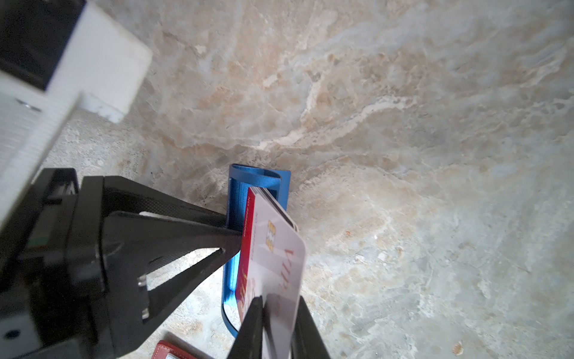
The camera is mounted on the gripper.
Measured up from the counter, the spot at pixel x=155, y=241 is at 7.5cm.
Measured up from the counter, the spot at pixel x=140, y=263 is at 8.0cm.
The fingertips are 7.1cm off the counter.
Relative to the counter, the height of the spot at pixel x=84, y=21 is 9.1cm.
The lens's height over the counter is 15.3cm.
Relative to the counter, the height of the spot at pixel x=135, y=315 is 8.0cm.
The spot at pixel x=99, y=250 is 9.1cm above the counter.
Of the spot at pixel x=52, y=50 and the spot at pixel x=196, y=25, the spot at pixel x=196, y=25 is lower.
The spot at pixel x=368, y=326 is 0.0cm above the counter.
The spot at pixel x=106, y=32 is 8.7cm above the counter.
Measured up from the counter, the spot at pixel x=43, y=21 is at 9.6cm.
